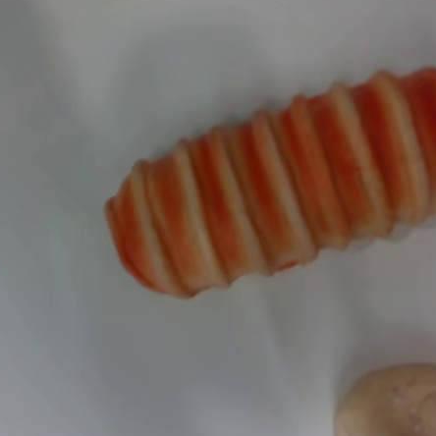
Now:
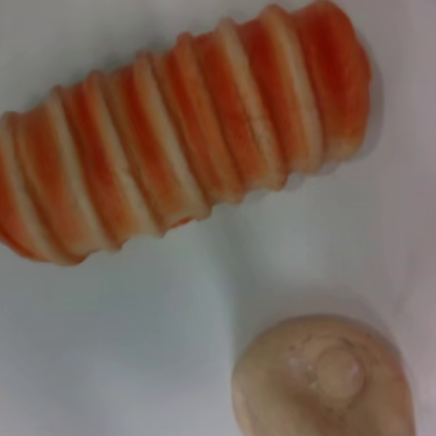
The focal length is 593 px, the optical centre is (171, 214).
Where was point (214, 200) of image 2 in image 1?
[322, 243]
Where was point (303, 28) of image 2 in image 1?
[411, 91]
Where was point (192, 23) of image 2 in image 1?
[305, 86]
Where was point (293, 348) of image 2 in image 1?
[396, 390]
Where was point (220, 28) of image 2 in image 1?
[333, 90]
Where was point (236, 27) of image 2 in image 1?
[347, 90]
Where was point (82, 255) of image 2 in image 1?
[196, 290]
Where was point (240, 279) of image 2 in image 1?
[343, 322]
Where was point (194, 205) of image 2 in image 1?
[303, 246]
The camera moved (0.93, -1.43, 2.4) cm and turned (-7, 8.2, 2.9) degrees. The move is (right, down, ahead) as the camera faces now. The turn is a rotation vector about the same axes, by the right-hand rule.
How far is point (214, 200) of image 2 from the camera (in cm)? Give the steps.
Match in image 1: (322, 243)
Lens distortion: small
With the camera's turn undone = (322, 243) rotated by (7, -8.2, -2.9) degrees = (234, 165)
Shift in y = 165 - 200 = -35 px
Pixels from centre = 165 - 214 = -49 px
Depth = (focal length * move down - pixels from centre * move ahead) / shift = (593 * (-1.43) - (-49) * 2.4) / (-35) = (-847.99 - (-117.6)) / (-35) = -730.39 / (-35) = 20.9 cm
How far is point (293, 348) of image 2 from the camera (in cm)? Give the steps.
Match in image 1: (396, 390)
Lens distortion: small
With the camera's turn undone = (396, 390) rotated by (7, -8.2, -2.9) degrees = (305, 299)
Shift in y = 299 - 348 = -49 px
Pixels from centre = 299 - 214 = 85 px
Depth = (focal length * move down - pixels from centre * move ahead) / shift = (593 * (-1.43) - 85 * 2.4) / (-49) = (-847.99 - 204) / (-49) = -1051.99 / (-49) = 21.5 cm
